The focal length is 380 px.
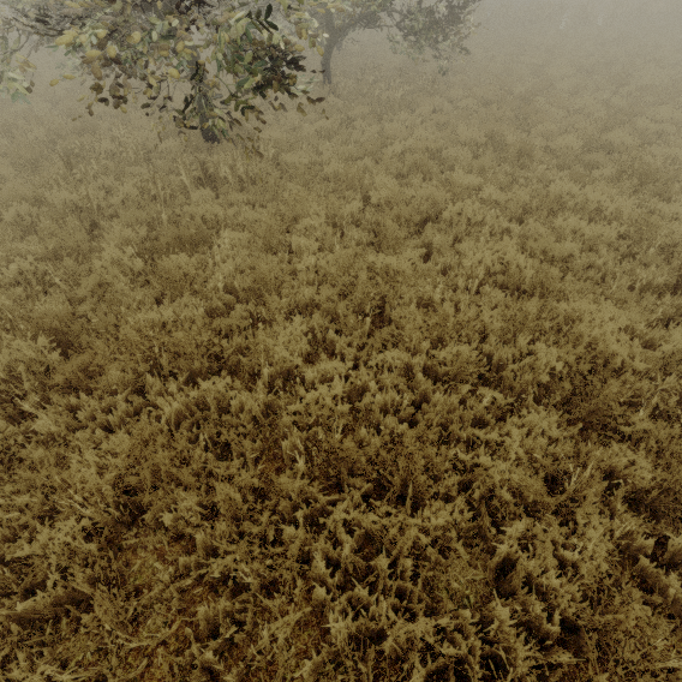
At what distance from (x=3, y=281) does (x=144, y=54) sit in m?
3.69

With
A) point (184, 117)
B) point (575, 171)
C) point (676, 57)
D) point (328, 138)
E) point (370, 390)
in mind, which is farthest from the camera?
point (676, 57)

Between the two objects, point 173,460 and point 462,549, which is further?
point 173,460

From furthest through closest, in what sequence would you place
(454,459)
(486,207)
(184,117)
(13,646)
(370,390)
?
1. (486,207)
2. (184,117)
3. (370,390)
4. (454,459)
5. (13,646)

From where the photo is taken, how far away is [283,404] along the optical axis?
4.06 meters

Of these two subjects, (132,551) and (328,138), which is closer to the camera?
(132,551)

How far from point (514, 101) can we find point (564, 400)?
11421mm

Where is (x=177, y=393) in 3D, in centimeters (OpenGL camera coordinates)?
(-173, -55, -406)

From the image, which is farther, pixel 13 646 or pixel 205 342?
pixel 205 342

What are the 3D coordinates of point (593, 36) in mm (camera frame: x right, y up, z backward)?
(14662, 17680, -21911)

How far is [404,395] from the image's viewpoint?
384cm

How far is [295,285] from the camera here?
5.23 metres

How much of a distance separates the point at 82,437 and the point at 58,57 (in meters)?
24.3

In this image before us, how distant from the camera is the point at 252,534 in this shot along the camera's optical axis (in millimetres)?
3111

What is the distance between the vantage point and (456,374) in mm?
4344

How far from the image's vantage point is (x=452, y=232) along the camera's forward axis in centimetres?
641

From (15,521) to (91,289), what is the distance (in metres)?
2.93

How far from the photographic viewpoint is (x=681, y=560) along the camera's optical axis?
3.01 metres

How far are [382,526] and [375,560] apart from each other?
26 centimetres

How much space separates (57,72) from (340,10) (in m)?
16.9

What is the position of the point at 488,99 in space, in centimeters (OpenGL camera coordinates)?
(467, 769, -1204)

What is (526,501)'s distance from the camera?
3.20 m

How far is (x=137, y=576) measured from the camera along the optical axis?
3.08 m
